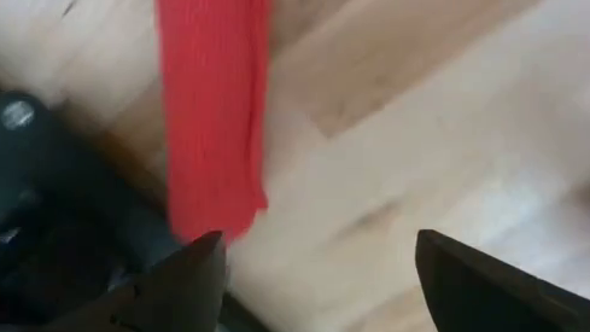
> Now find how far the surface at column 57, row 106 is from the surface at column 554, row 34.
Estimated: 21.2 centimeters.
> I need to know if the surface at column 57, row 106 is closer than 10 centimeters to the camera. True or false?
False.
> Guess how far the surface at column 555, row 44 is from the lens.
15.7 centimeters from the camera.
